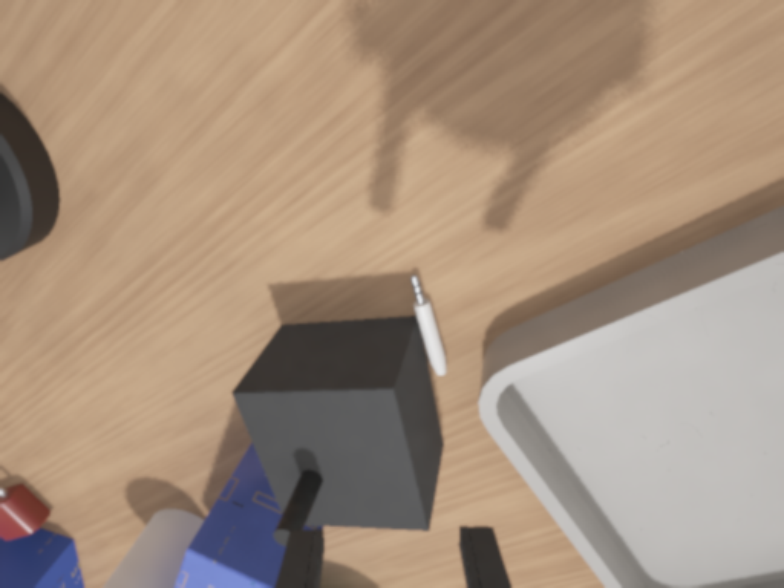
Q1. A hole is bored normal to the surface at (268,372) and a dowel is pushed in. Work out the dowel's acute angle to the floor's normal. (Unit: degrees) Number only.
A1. 90

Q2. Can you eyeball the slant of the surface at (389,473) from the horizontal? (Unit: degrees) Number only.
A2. 0

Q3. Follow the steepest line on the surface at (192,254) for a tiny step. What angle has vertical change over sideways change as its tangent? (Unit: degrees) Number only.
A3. 0

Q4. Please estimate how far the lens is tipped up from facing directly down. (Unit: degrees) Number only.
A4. 31

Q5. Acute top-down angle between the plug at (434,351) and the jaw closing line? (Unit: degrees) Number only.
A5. 75

